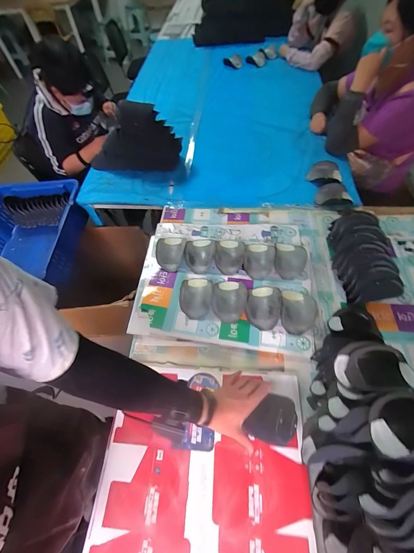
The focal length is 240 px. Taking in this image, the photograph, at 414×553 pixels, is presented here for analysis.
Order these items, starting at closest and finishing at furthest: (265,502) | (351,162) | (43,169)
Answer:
(265,502), (351,162), (43,169)

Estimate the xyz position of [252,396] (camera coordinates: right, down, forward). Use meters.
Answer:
(0.100, 0.269, 0.549)

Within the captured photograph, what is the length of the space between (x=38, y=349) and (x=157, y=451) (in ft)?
1.466

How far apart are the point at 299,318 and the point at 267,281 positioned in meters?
0.156

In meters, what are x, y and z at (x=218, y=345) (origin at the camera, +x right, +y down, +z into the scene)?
(0.032, 0.202, 0.718)

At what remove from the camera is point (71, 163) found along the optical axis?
132.6 cm

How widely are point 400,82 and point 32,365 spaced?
1.665 meters

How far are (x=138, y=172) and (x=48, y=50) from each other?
2.063 ft

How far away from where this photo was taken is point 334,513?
482 mm

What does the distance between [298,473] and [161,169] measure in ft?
3.905

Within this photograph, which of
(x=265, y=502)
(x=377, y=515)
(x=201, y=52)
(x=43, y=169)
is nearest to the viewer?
(x=377, y=515)

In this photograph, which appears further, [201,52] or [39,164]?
[201,52]

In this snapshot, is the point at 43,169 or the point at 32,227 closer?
the point at 32,227

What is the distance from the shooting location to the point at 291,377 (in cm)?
64.9

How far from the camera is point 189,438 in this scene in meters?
0.594

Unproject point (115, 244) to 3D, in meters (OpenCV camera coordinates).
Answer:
(-0.475, -0.166, 1.249)

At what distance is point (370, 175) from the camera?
1317mm

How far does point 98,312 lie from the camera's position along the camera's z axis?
0.961 m

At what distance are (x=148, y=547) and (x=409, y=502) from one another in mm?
501

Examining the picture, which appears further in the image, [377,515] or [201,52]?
[201,52]

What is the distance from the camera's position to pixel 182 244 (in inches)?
34.83

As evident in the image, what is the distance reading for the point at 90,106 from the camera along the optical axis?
1.301 m

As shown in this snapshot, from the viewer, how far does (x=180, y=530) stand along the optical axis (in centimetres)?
51.7
